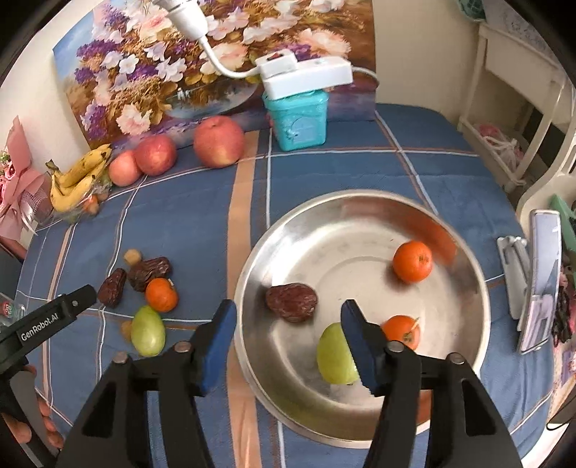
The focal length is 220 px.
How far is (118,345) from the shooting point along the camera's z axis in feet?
0.60

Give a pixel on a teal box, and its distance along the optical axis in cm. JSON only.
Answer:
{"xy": [297, 114], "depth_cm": 24.0}

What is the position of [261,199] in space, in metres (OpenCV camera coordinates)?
(-0.029, -0.053, 0.244)

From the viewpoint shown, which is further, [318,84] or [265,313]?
[318,84]

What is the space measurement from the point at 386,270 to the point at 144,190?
1.183 ft

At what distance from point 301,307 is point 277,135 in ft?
0.75

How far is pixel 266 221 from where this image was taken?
22.9 cm

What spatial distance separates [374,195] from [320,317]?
0.414ft

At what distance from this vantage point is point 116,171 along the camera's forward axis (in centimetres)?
28.5

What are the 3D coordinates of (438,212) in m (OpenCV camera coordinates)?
(0.180, -0.041, 0.216)

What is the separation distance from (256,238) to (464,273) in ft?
0.70

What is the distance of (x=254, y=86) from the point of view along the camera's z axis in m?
0.27

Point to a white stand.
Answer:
(513, 276)

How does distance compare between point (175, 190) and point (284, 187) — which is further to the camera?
point (175, 190)

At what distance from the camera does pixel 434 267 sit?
0.18 m

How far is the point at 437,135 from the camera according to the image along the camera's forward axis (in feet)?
0.95

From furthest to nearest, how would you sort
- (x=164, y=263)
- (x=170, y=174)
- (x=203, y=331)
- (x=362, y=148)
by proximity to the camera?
(x=170, y=174) → (x=362, y=148) → (x=164, y=263) → (x=203, y=331)

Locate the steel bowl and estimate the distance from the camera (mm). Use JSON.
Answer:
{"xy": [468, 252], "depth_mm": 157}

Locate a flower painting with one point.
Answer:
(173,54)

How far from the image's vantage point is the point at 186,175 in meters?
0.29

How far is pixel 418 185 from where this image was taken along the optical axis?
23.8cm
